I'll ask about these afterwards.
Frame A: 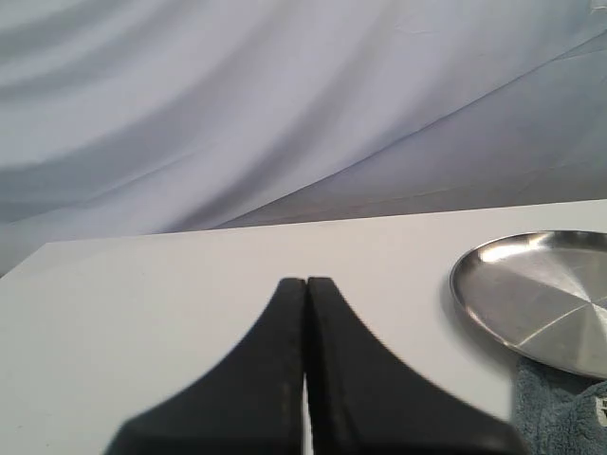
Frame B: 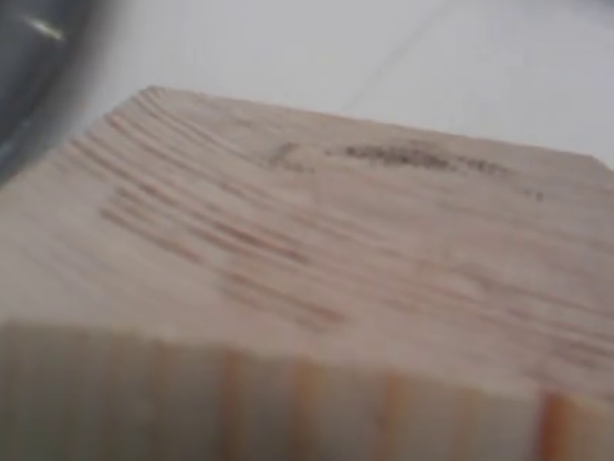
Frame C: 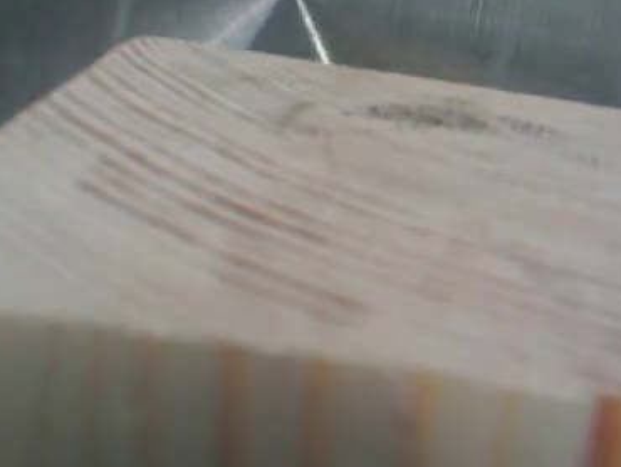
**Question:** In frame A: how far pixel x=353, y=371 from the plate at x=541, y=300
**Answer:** 45.3 cm.

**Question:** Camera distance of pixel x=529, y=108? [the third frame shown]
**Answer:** 11.6 cm.

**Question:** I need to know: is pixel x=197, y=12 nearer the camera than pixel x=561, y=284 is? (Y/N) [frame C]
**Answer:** N.

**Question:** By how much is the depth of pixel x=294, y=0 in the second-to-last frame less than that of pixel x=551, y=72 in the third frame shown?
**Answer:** 3.9 cm.

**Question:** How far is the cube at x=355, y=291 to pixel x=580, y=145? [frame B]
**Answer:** 15.1 cm.

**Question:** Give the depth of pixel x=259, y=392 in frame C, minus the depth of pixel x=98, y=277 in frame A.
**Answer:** -57.1 cm.

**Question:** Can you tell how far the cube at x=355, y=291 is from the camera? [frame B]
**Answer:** 6.0 cm.

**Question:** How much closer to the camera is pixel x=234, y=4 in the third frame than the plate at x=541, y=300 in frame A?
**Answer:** 22.7 cm.

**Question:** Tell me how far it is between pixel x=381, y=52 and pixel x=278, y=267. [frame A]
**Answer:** 43.8 cm.

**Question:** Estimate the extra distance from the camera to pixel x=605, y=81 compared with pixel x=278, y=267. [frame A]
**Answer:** 32.0 cm.

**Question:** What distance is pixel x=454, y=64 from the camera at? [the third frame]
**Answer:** 22.2 cm.

